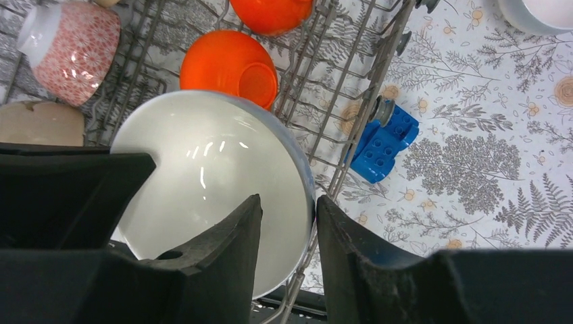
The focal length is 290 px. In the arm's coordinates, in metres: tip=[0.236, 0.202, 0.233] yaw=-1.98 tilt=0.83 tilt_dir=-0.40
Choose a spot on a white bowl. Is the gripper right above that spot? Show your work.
White bowl: pixel (228, 155)
Going straight down, the gripper lands at: (288, 194)
Gap right in the picture: about -0.038 m
Gap up in the picture: about 0.023 m
Picture right, in the arm's axes = (cos(yaw), sin(yaw)) = (cos(-1.98), sin(-1.98)) = (-0.398, -0.917)
Picture up, in the arm's axes = (-sin(yaw), cos(yaw)) = (0.917, -0.398)
Move = gap right * picture right + gap up * picture up = -0.038 * (-0.398, -0.917) + 0.023 * (0.917, -0.398) = (0.036, 0.026) m
Goal = tip + move = (0.236, 0.202) + (0.036, 0.026) = (0.272, 0.228) m
Length of the move = sqrt(0.036^2 + 0.026^2) = 0.044 m
Lined up (within 0.02 m)? 0.044 >= 0.02, so no
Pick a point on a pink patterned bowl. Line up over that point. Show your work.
Pink patterned bowl: pixel (68, 38)
Going straight down, the gripper lands at: (288, 194)
Gap right in the picture: about -0.208 m
Gap up in the picture: about 0.132 m
Picture right, in the arm's axes = (cos(yaw), sin(yaw)) = (cos(-1.98), sin(-1.98)) = (-0.398, -0.917)
Picture up, in the arm's axes = (-sin(yaw), cos(yaw)) = (0.917, -0.398)
Move = gap right * picture right + gap up * picture up = -0.208 * (-0.398, -0.917) + 0.132 * (0.917, -0.398) = (0.204, 0.138) m
Goal = tip + move = (0.236, 0.202) + (0.204, 0.138) = (0.440, 0.340) m
Length of the move = sqrt(0.204^2 + 0.138^2) = 0.246 m
Lined up already (within 0.02 m)? 0.246 >= 0.02, so no
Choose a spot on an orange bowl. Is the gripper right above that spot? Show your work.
Orange bowl: pixel (228, 67)
Going straight down, the gripper lands at: (288, 194)
Gap right in the picture: about -0.058 m
Gap up in the picture: about 0.106 m
Picture right, in the arm's axes = (cos(yaw), sin(yaw)) = (cos(-1.98), sin(-1.98)) = (-0.398, -0.917)
Picture up, in the arm's axes = (-sin(yaw), cos(yaw)) = (0.917, -0.398)
Move = gap right * picture right + gap up * picture up = -0.058 * (-0.398, -0.917) + 0.106 * (0.917, -0.398) = (0.120, 0.011) m
Goal = tip + move = (0.236, 0.202) + (0.120, 0.011) = (0.356, 0.213) m
Length of the move = sqrt(0.120^2 + 0.011^2) = 0.121 m
Lined up (within 0.02 m)? 0.121 >= 0.02, so no
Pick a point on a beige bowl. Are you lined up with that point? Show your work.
Beige bowl: pixel (38, 123)
Going straight down, the gripper lands at: (288, 194)
Gap right in the picture: about -0.249 m
Gap up in the picture: about 0.054 m
Picture right, in the arm's axes = (cos(yaw), sin(yaw)) = (cos(-1.98), sin(-1.98)) = (-0.398, -0.917)
Picture up, in the arm's axes = (-sin(yaw), cos(yaw)) = (0.917, -0.398)
Move = gap right * picture right + gap up * picture up = -0.249 * (-0.398, -0.917) + 0.054 * (0.917, -0.398) = (0.149, 0.207) m
Goal = tip + move = (0.236, 0.202) + (0.149, 0.207) = (0.385, 0.409) m
Length of the move = sqrt(0.149^2 + 0.207^2) = 0.255 m
Lined up (within 0.02 m)? 0.255 >= 0.02, so no
